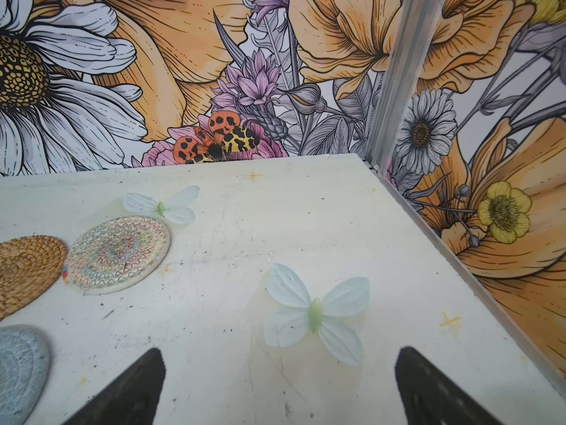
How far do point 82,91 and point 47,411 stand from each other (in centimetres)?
38.1

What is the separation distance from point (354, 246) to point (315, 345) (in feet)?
0.401

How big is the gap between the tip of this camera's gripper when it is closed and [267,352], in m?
0.110

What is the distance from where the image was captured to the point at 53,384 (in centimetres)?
16.6

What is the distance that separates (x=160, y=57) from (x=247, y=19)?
136mm

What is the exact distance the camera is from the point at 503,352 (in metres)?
0.197

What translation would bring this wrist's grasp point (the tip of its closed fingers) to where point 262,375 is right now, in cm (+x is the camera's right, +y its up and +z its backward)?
(-1.5, -6.2, -8.4)

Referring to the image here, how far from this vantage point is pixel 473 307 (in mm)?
228

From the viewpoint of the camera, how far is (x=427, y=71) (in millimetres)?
360

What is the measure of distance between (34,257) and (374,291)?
36.1 centimetres

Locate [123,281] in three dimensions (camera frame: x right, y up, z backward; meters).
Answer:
(-0.158, -0.064, -0.233)

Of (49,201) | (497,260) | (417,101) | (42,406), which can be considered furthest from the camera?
(417,101)

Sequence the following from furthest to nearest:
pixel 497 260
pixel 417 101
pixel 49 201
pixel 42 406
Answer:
pixel 417 101
pixel 49 201
pixel 497 260
pixel 42 406

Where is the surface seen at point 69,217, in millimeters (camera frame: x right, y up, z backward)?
(-273, -6, -301)

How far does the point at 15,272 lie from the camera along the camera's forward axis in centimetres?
23.6

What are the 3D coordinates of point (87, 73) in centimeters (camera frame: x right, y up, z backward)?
(-28.1, 18.5, -34.6)

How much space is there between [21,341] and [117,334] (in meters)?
0.072

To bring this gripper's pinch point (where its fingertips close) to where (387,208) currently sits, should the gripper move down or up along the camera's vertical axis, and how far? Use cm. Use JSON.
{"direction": "up", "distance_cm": 5.8}

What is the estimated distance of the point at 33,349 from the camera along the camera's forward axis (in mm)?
181

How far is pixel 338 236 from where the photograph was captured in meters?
0.291

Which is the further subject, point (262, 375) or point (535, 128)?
point (535, 128)

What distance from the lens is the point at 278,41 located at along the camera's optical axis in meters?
0.373

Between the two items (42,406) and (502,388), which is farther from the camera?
(502,388)

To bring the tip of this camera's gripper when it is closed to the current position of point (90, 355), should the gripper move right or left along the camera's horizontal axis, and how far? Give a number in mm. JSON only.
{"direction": "left", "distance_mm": 151}

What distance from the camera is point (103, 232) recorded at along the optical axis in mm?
282

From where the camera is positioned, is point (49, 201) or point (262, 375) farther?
point (49, 201)

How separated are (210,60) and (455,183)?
39.4cm
